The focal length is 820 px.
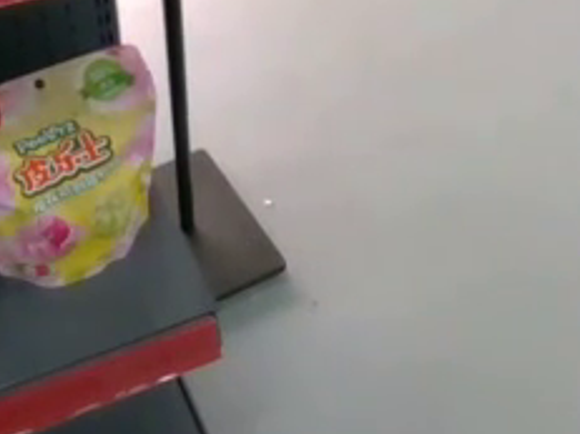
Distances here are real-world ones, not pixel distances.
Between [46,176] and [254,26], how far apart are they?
108.6 cm

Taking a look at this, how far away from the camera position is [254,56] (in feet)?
5.278

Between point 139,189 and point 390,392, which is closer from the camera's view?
point 139,189

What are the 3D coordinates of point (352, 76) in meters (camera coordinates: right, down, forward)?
(0.118, -0.269, 1.610)

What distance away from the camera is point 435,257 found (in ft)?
4.564

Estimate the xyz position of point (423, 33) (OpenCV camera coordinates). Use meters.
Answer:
(0.265, -0.369, 1.696)

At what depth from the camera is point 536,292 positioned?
137.3 cm

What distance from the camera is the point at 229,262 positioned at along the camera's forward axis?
1.326m

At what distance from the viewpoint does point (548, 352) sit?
1.309 metres

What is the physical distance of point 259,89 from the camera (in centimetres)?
156.3

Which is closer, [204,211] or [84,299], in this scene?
[84,299]

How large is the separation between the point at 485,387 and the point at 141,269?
0.698 meters

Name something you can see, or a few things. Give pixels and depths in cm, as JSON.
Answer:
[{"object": "bags", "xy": [51, 166], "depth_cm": 63.4}]

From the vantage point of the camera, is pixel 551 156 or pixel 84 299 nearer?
pixel 84 299

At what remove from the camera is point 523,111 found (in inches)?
63.32

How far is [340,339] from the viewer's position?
4.196 feet

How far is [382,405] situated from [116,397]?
0.603m

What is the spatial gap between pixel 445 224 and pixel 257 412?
0.473 m
